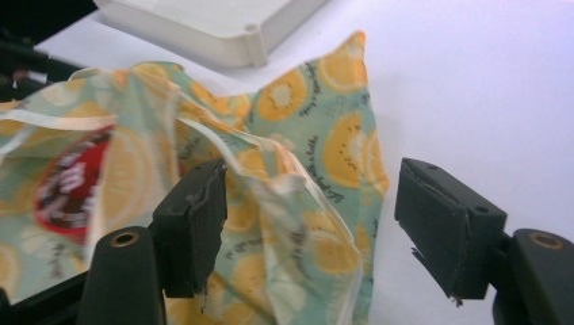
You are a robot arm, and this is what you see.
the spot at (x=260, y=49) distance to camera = 27.2 centimeters
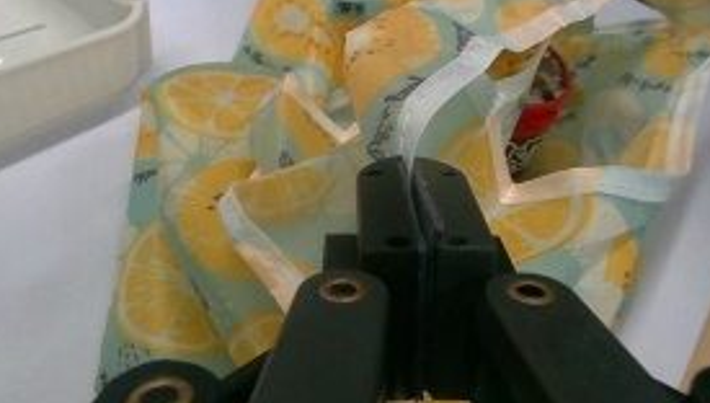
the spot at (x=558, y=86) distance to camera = 23.1 centimeters
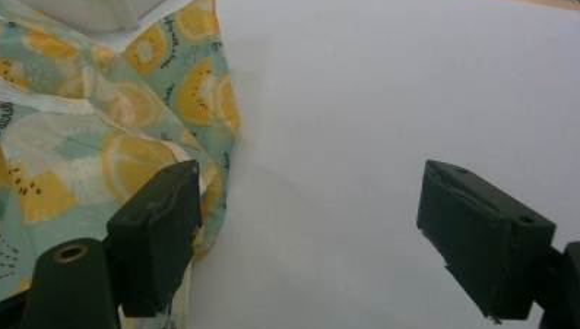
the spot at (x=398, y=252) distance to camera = 17.3 centimeters
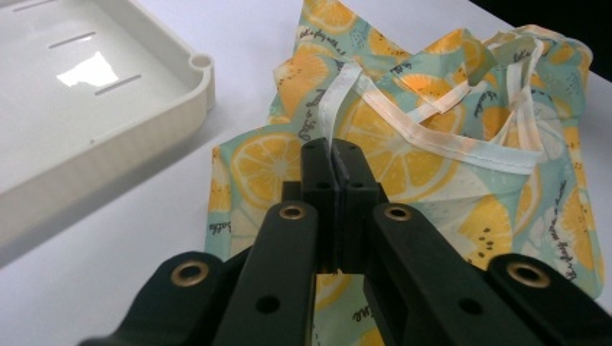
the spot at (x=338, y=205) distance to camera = 8.8 centimeters
